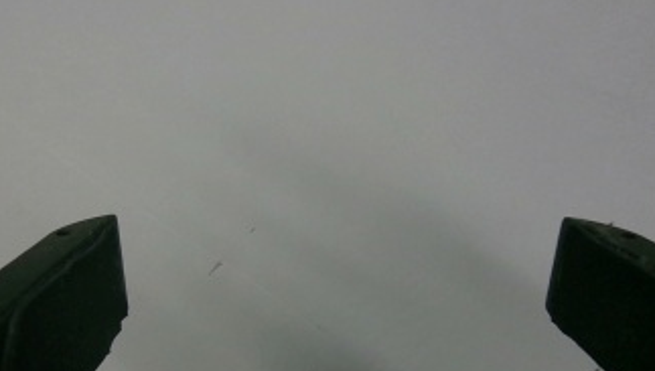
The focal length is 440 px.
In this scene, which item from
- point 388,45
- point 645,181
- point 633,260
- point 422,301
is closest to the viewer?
point 633,260

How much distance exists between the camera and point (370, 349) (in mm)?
145

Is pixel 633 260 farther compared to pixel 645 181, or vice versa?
pixel 645 181

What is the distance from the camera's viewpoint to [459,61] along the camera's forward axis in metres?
0.20

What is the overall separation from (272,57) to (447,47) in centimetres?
8.0

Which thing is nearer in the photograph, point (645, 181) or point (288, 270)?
point (288, 270)

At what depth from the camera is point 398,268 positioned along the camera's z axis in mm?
158

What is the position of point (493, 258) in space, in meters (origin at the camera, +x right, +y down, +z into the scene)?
(0.059, 0.026, 0.162)

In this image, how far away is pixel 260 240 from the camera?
161 millimetres

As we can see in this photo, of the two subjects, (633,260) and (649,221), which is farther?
(649,221)

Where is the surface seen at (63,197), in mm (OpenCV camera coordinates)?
(-104, 5, 166)

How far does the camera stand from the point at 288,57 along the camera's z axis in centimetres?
20.1

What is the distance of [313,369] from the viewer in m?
0.14

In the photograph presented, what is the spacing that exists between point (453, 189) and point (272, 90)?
3.40 inches

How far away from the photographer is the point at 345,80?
0.20 meters

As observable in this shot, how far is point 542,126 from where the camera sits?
0.618ft

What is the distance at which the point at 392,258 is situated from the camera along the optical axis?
6.30 inches

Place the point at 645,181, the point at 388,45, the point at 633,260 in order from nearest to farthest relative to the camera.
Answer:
the point at 633,260 < the point at 645,181 < the point at 388,45

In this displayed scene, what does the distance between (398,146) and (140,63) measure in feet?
0.40

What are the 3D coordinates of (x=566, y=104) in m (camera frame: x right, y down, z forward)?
(0.100, -0.034, 0.194)

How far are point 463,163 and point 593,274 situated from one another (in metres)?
0.10

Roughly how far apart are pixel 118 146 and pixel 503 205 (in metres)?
0.15

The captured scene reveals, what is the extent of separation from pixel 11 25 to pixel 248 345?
195 millimetres
